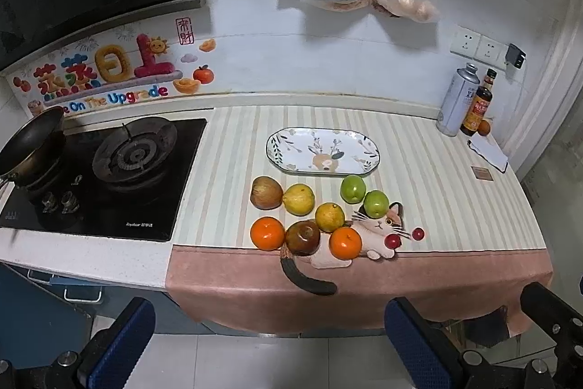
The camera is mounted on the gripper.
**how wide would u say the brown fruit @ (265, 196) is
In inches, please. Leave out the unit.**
2.6

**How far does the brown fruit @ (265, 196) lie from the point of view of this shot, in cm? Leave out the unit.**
55.8

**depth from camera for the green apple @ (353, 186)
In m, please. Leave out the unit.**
0.565

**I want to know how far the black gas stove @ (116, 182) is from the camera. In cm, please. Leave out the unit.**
60.6

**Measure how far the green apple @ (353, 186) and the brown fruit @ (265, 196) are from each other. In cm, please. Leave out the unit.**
18.7

